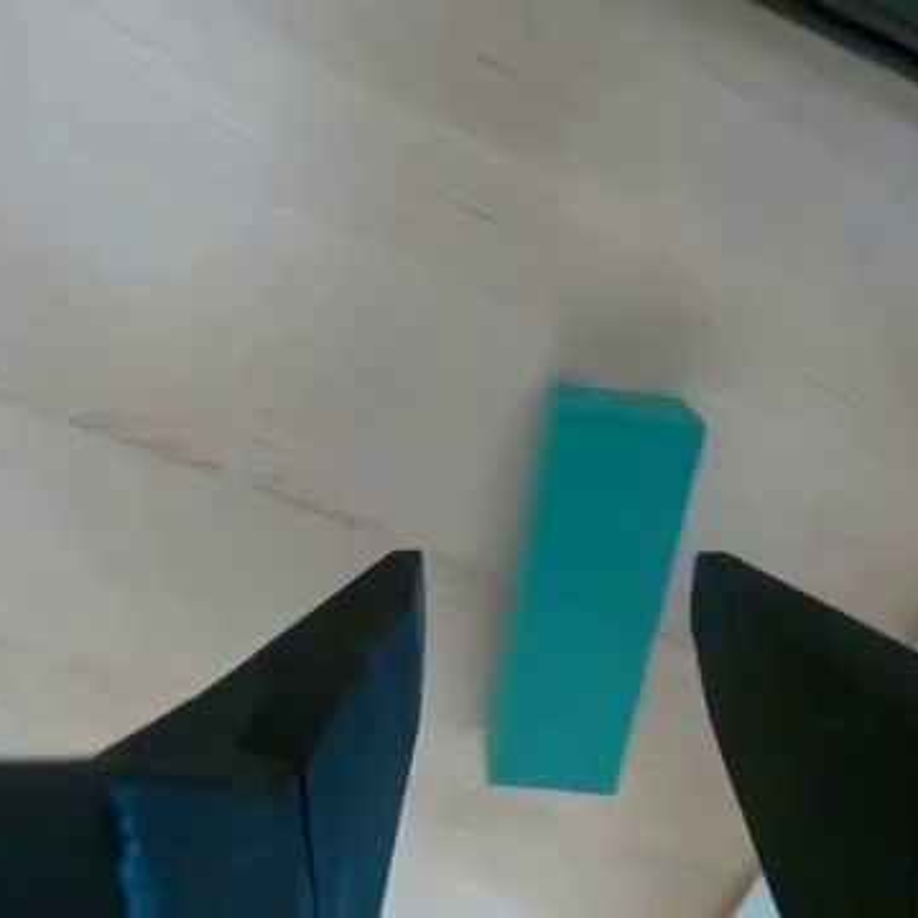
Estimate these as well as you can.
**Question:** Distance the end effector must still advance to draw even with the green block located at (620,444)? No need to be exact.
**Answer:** Approximately 33 mm.

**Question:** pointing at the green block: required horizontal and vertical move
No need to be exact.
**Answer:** That's 13 mm to the right and 9 mm up.

